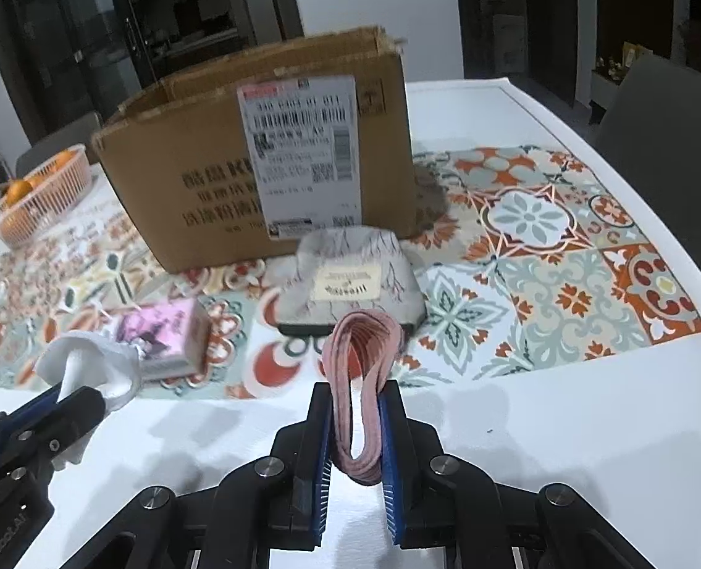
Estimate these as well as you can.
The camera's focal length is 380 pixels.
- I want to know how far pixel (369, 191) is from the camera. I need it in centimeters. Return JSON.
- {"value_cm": 26.8}
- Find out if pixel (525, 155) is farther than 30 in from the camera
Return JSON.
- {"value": false}
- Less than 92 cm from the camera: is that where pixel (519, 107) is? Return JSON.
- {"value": true}
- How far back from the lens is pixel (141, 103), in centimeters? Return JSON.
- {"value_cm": 29.3}
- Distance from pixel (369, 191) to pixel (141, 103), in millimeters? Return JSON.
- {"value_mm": 237}
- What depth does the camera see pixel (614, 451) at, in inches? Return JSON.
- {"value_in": 6.1}
